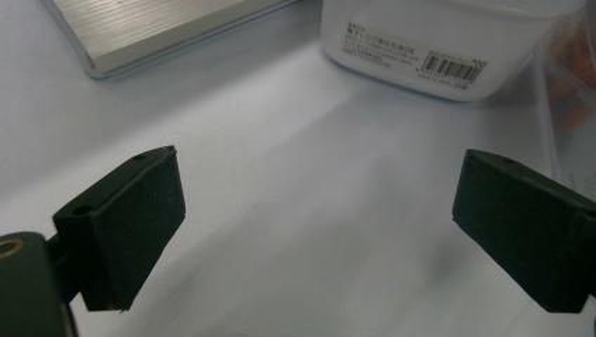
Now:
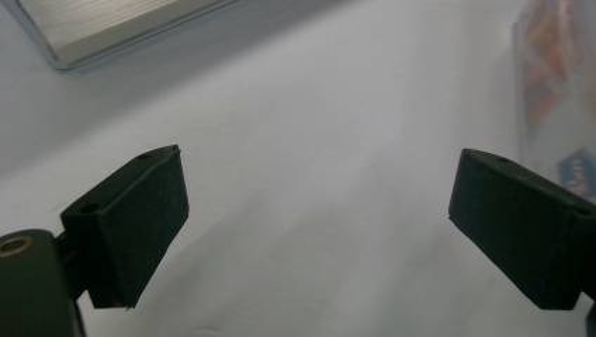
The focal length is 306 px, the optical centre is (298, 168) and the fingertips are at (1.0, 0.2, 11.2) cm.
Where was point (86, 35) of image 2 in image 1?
[123, 46]
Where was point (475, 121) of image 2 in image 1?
[502, 133]
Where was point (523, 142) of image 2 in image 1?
[554, 154]
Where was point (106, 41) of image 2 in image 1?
[140, 51]
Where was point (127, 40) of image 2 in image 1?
[159, 50]
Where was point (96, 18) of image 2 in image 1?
[131, 30]
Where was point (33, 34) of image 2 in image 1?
[74, 44]
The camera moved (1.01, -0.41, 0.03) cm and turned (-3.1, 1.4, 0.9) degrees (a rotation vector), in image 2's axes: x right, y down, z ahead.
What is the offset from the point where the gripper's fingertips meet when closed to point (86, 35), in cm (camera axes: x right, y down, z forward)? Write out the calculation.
Match in image 1: (123, 46)
Lens distortion: small, but the point shifts too little to triangulate reliably
Estimated depth ≈ 15.3 cm
Right of the camera = (x − centre x) × depth ÷ focal length = (86 − 298) × 15.3 ÷ 306 = -10.6 cm
Down from the camera = (y − centre y) × depth ÷ focal length = (35 − 168) × 15.3 ÷ 306 = -6.7 cm
From the fingertips = (right, down, depth) − fingertips = (-10.6, -6.7, 15.3) − (1.0, 0.2, 11.2) = (-11.6, -6.9, 4.1) cm
Between the fingers? no
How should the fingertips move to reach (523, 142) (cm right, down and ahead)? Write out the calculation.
Match in image 1: (554, 154)
Lens distortion: small
Corrected for the turn = (554, 154) rotated by (3.1, -1.4, -0.9) degrees = (542, 134)
Parallax in x = 542 − 523 = 19 px
Pixels from centre = 542 − 298 = 244 px
Depth = (focal length × move right − pixels from centre × move ahead) ÷ parallax = (306 × 1.01 − 244 × 0.03) ÷ 19 = (309.06 − 7.32) ÷ 19 = 301.74 ÷ 19 = 15.9 cm
Right of the camera ≈ 11.9 cm
Down from the camera ≈ -1.4 cm
From the fingertips = (right, down, depth) − fingertips = (11.9, -1.4, 15.9) − (1.0, 0.2, 11.2) = (10.9, -1.6, 4.7) cm
Between the fingers? no
